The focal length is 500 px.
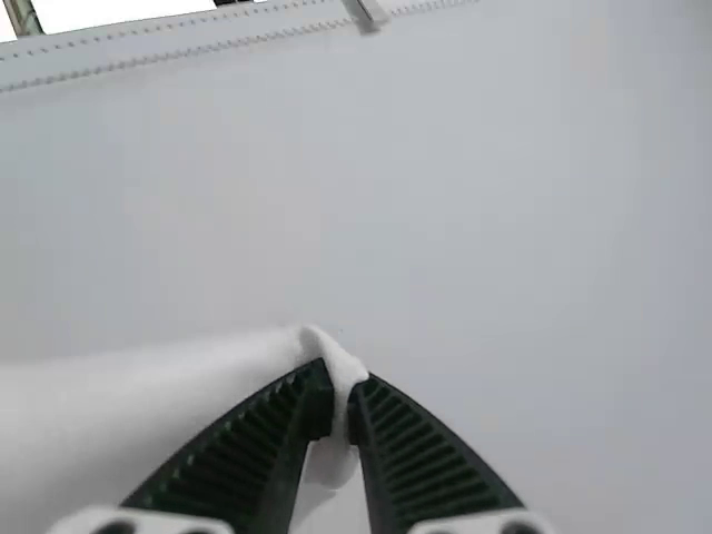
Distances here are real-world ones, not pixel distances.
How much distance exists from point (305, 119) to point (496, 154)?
0.144 metres

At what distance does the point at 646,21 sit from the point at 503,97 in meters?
0.251

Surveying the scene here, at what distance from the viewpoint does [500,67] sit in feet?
1.337

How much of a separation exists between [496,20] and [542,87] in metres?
0.072

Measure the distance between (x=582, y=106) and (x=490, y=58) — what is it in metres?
0.091

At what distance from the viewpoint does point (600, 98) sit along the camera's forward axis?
43.9 centimetres

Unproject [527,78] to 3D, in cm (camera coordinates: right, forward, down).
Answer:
(13.2, 41.4, -15.6)

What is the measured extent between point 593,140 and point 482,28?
5.16 inches

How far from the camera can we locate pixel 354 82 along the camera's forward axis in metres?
0.344

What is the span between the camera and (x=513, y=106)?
0.395 m

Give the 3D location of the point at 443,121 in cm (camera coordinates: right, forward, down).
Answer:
(5.5, 36.1, -10.5)

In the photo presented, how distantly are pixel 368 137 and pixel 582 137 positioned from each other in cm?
19.3

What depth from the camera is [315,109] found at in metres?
0.323

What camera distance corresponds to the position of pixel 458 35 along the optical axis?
405mm

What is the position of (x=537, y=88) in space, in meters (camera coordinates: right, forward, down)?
(0.140, 0.414, -0.147)

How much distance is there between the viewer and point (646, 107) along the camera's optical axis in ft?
1.505

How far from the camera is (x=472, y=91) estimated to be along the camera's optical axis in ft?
1.262

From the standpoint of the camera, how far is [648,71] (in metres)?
0.481
